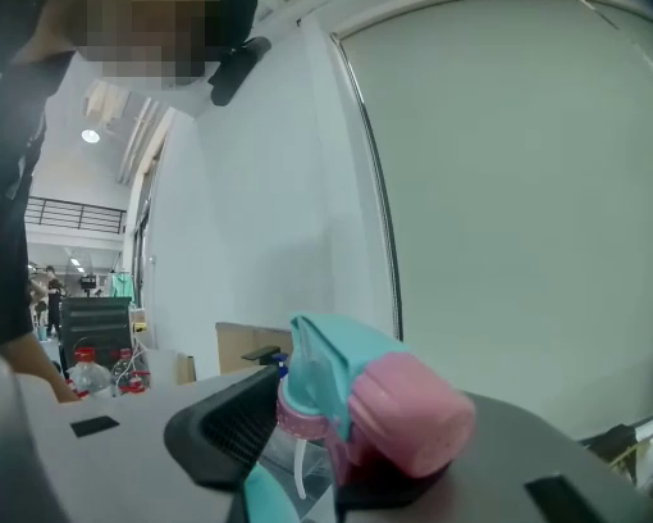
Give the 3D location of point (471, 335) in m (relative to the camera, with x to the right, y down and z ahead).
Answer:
(0.418, 0.206, 0.464)

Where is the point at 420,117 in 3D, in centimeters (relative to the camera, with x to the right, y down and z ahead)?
(34.0, -51.3, 57.0)

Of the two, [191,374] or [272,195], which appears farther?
[191,374]

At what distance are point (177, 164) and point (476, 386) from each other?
238.1 centimetres

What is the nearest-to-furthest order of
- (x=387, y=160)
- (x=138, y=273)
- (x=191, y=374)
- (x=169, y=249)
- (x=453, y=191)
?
(x=453, y=191)
(x=387, y=160)
(x=191, y=374)
(x=169, y=249)
(x=138, y=273)

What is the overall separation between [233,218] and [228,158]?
37.2cm

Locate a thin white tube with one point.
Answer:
[296, 464]

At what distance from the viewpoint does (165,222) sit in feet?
4.36

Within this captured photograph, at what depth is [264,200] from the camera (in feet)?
2.22

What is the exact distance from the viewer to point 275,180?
65.7cm

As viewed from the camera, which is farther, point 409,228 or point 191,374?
point 191,374

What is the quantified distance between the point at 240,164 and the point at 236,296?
59.6 centimetres

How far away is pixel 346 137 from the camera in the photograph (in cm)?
49.9

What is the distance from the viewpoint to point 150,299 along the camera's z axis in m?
1.47

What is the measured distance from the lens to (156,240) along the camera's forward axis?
57.31 inches

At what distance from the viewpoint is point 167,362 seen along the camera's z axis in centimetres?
90.3

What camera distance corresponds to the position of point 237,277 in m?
0.71

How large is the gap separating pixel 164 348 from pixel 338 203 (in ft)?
5.75
